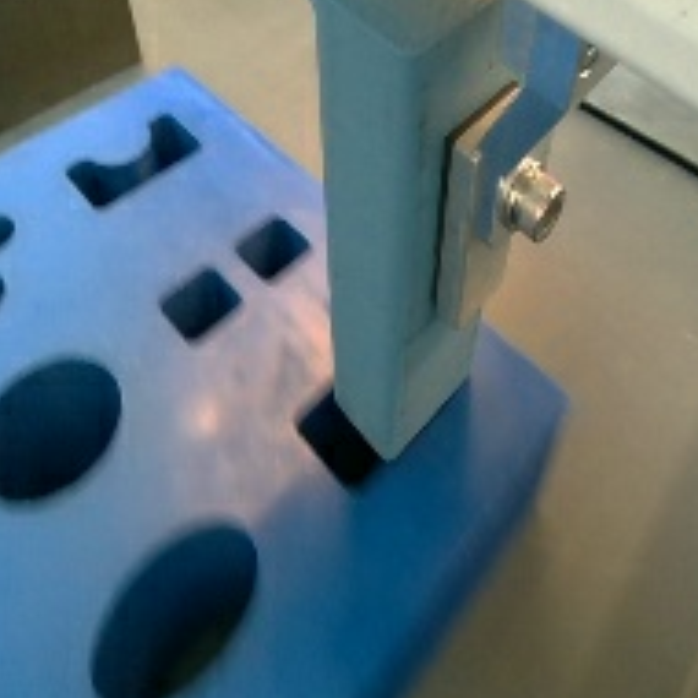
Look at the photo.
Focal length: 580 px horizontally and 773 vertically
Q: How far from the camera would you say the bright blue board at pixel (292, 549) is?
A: 158 millimetres
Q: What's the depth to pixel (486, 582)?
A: 204 millimetres
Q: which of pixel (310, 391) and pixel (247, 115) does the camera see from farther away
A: pixel (247, 115)
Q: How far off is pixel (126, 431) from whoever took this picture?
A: 179 millimetres
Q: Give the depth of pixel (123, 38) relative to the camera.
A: 385 millimetres
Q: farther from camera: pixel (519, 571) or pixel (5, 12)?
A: pixel (5, 12)
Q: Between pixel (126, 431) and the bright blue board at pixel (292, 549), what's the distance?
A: 60 millimetres
